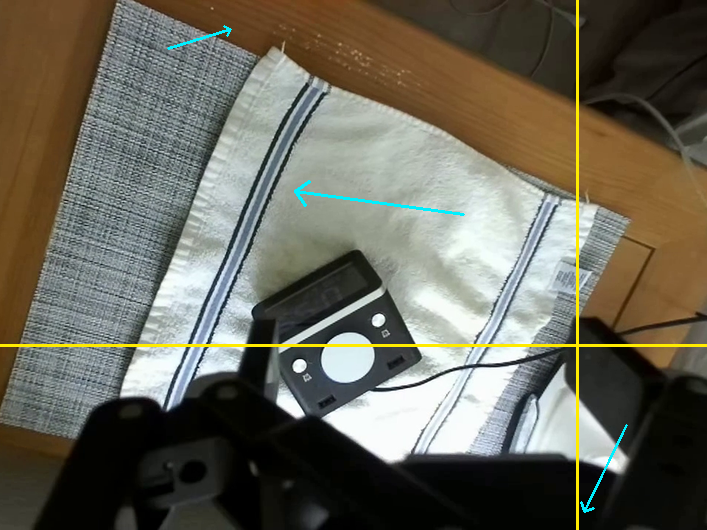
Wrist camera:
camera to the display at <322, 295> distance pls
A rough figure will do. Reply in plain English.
41cm from the camera.
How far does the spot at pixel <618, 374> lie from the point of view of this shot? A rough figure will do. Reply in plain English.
14cm, roughly.
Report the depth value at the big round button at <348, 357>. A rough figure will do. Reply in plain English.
Depth: 40cm.
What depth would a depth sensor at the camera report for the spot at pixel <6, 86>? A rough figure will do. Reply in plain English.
Its depth is about 35cm.
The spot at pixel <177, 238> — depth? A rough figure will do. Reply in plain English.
Depth: 41cm.
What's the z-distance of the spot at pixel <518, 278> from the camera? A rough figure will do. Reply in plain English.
It's about 48cm away.
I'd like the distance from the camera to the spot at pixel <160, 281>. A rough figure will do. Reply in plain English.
I'd estimate 42cm.
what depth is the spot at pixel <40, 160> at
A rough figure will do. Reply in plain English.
It's about 37cm away.
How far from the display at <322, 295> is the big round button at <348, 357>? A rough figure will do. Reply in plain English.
About 5cm apart.
